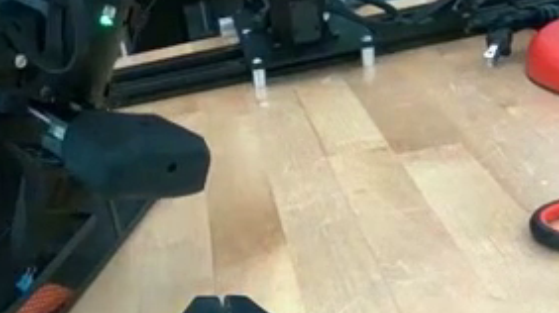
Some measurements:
- 98 centimetres: is the spot at pixel [528, 88] farther than that from the camera? (yes/no)
- no
- 80 centimetres: is the spot at pixel [26, 189] farther than that from the camera? (yes/no)
- no
- 40 centimetres: is the spot at pixel [115, 139] farther than that from the camera? (yes/no)
- no
